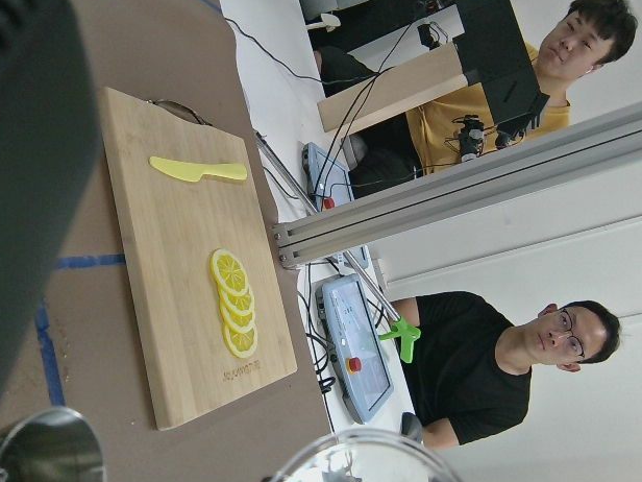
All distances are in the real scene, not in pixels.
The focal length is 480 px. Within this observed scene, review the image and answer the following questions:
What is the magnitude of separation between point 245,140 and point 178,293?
31.7cm

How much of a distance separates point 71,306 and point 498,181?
472 millimetres

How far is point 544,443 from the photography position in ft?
7.71

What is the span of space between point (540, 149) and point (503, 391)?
1.14 m

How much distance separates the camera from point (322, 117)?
4.467 ft

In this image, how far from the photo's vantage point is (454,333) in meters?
1.53

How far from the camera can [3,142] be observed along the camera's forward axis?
0.09 m

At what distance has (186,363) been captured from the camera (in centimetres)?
45.8

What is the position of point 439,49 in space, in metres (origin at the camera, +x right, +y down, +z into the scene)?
(0.301, -0.488, 1.229)

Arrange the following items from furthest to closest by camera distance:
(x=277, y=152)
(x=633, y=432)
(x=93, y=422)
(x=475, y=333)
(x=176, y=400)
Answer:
(x=633, y=432), (x=475, y=333), (x=277, y=152), (x=176, y=400), (x=93, y=422)

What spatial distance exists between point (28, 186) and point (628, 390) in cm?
264.8

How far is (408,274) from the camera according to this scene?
2.59m

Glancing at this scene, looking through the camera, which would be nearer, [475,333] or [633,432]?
[475,333]

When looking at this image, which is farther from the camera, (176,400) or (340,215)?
(340,215)

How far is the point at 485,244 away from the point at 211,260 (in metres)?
2.12

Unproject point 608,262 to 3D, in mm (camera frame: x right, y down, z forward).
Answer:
(1315, 98, 2213)

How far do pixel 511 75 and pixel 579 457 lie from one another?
197.9 cm

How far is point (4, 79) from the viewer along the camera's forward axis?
9.4cm

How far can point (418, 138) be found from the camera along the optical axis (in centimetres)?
168.7

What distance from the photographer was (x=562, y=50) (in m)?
1.35

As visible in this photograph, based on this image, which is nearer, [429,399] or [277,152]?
[277,152]

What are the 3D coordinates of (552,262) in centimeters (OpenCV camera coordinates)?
(110.7, 10.2, 230.7)

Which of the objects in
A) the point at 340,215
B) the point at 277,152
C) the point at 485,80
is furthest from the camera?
the point at 485,80
